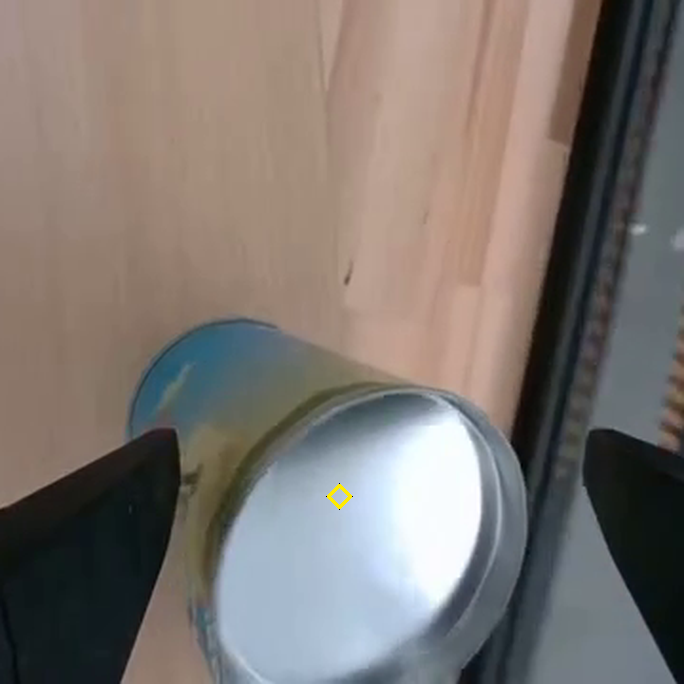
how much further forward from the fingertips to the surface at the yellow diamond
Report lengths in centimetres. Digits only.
1.4
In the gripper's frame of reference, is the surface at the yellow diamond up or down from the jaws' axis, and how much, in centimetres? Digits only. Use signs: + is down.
1.9
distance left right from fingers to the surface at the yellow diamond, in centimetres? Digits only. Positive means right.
-0.9
